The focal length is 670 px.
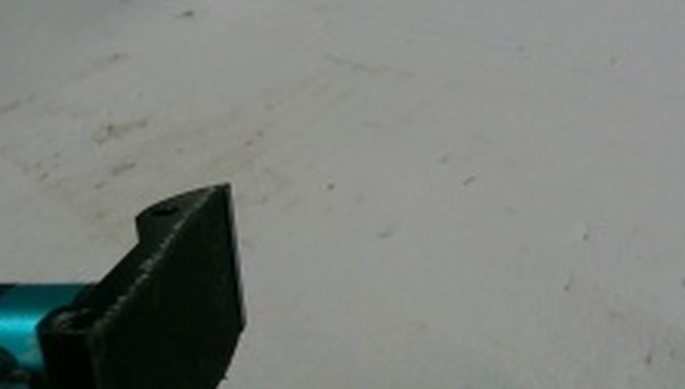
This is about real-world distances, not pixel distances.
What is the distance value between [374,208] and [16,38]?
0.897 ft

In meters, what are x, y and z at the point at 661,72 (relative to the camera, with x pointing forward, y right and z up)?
(0.233, 0.117, 0.045)

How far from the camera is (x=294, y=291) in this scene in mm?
184

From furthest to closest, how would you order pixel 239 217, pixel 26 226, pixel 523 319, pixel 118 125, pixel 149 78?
pixel 149 78
pixel 118 125
pixel 26 226
pixel 239 217
pixel 523 319

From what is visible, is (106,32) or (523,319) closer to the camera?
(523,319)

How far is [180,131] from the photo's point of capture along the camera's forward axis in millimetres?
267

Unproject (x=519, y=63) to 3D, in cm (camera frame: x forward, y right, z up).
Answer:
(25.9, 7.0, 5.2)

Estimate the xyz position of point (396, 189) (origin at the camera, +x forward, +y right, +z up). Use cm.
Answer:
(21.0, 1.7, 0.1)

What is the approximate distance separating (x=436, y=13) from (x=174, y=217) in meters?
0.249

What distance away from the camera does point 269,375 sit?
0.164 m

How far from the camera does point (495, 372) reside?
0.150m

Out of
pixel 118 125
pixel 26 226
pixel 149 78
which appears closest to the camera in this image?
pixel 26 226

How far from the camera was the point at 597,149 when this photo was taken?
20.5cm

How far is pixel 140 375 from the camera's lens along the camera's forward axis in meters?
0.071

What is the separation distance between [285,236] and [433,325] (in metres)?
0.059

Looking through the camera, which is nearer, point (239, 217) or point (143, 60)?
point (239, 217)

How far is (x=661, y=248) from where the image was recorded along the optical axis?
16.7 centimetres

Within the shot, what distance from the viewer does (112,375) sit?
0.065m

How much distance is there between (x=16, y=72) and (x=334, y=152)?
19.6cm

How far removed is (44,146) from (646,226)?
22.5 centimetres

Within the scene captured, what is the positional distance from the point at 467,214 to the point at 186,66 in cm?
17.2

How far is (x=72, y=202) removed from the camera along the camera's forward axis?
241 mm

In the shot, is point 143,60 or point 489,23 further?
point 143,60
